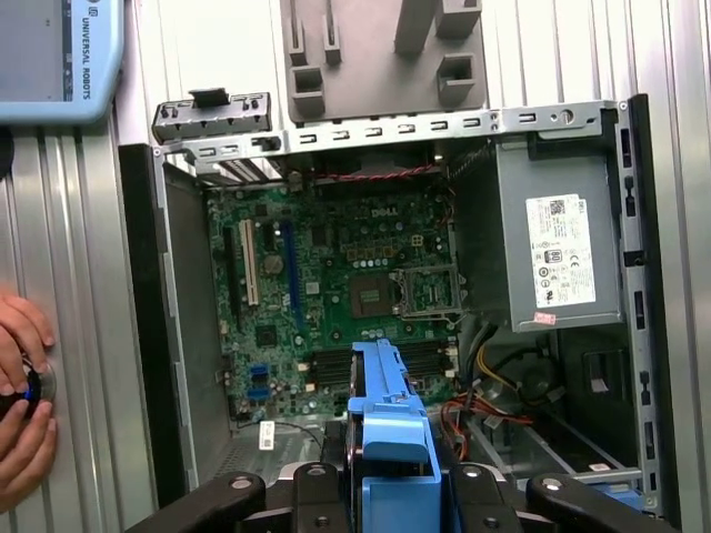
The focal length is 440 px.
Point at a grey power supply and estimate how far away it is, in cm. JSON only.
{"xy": [561, 244], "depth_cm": 30.8}
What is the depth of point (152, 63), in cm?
46.1
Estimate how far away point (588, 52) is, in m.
0.462
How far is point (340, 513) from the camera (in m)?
0.092
